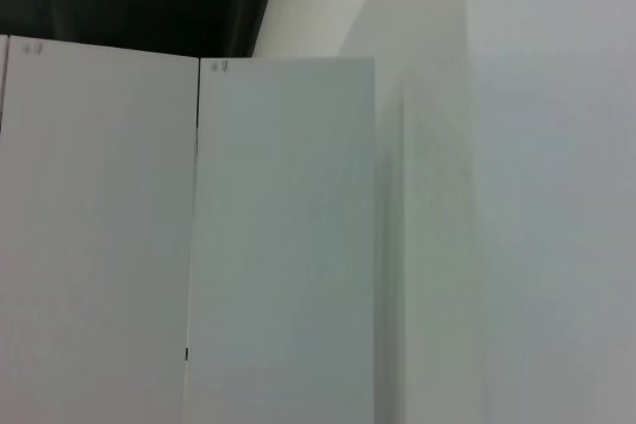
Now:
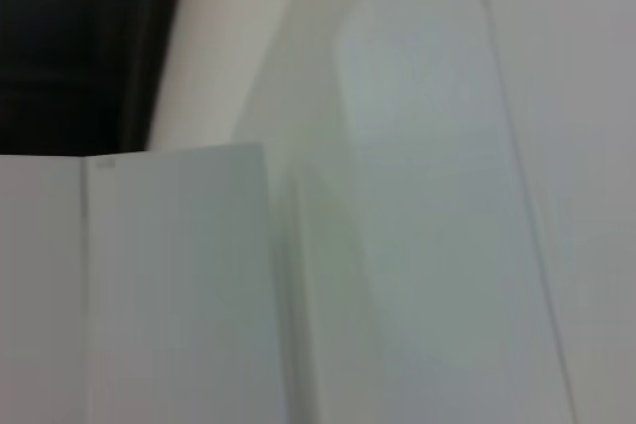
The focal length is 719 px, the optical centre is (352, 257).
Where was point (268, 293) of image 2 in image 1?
[366, 209]
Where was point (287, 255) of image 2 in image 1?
[390, 173]
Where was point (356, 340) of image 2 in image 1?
[455, 260]
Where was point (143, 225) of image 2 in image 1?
[251, 130]
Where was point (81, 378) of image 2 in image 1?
[183, 270]
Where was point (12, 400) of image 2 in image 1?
[120, 283]
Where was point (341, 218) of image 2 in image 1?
[453, 138]
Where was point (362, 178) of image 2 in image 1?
[482, 97]
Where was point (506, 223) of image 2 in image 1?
out of view
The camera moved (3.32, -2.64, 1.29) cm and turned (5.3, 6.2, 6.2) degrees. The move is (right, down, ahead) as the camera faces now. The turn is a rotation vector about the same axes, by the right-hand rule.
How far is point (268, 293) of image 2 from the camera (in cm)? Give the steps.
Same point in image 1: (366, 209)
Lens distortion: small
Corrected for the turn = (366, 209) rotated by (-5.3, -6.2, -6.2) degrees = (286, 278)
Parallax in x = 286 - 268 = 18 px
Pixels from centre = 286 - 352 = -66 px
Depth = (focal length × move right - pixels from centre × move ahead) / parallax = (719 × 3.32 - (-66) × 1.29) / 18 = (2387.08 - (-85.14)) / 18 = 2472.22 / 18 = 137.3 cm
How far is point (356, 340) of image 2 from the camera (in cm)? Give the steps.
Same point in image 1: (455, 260)
Lens distortion: small
Corrected for the turn = (455, 260) rotated by (-5.3, -6.2, -6.2) degrees = (380, 319)
Parallax in x = 380 - 356 = 24 px
Pixels from centre = 380 - 352 = 28 px
Depth = (focal length × move right - pixels from centre × move ahead) / parallax = (719 × 3.32 - 28 × 1.29) / 24 = (2387.08 - 36.12) / 24 = 2350.96 / 24 = 98.0 cm
